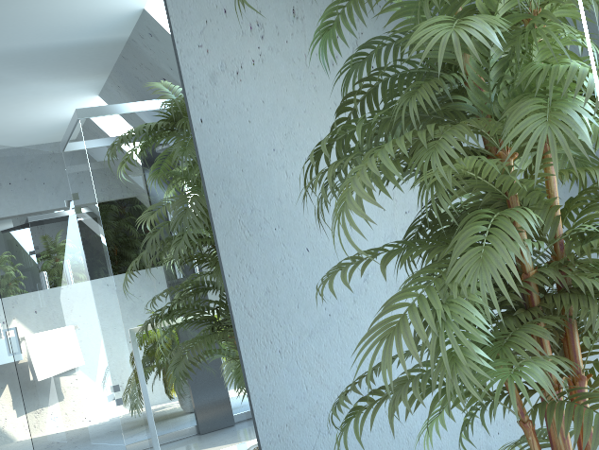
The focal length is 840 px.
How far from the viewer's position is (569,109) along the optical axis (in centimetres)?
139

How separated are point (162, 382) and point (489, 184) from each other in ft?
4.31

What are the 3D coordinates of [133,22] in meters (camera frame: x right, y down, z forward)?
(-0.51, -0.62, 2.63)

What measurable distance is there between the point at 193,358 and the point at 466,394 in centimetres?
109

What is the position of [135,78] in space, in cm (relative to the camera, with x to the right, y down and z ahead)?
(-50, -44, 261)

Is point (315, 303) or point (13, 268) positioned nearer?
point (13, 268)

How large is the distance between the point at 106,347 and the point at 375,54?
119cm

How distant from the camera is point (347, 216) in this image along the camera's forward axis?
4.76 ft

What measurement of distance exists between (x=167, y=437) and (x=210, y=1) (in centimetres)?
136

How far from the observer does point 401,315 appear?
1.51 metres

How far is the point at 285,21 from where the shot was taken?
2.79 metres

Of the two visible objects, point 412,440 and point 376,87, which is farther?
point 412,440

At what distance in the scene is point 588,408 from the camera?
5.20ft

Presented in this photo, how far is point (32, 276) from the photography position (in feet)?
8.02

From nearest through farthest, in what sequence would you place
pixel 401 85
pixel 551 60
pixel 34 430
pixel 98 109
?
pixel 551 60 < pixel 401 85 < pixel 34 430 < pixel 98 109

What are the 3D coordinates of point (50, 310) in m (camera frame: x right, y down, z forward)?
(-0.71, 0.25, 2.45)

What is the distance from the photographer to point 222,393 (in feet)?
8.52

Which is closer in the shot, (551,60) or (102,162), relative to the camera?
(551,60)

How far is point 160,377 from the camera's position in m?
2.54

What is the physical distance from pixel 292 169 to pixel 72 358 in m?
0.90

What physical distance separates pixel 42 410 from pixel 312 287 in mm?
889

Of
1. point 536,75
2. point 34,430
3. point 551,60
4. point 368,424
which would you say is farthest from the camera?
point 368,424

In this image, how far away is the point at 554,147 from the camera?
135 cm
